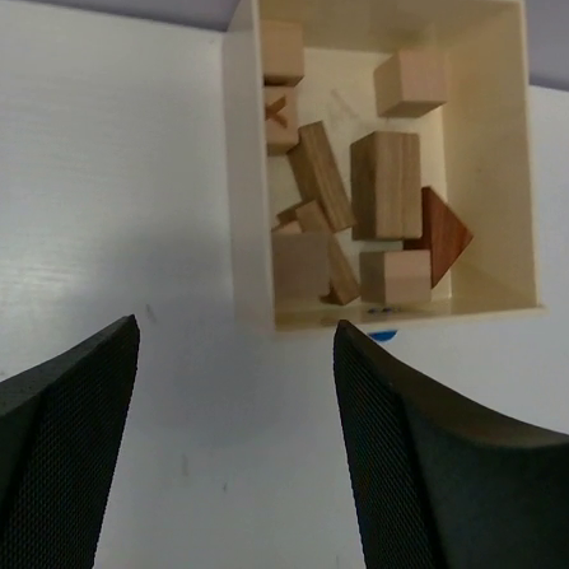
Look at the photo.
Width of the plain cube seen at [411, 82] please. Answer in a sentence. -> The plain cube seen at [411, 82] is approximately 4.1 centimeters in width.
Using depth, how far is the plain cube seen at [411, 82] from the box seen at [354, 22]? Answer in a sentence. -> The distance separating the plain cube seen at [411, 82] and the box seen at [354, 22] is roughly 4.7 centimeters.
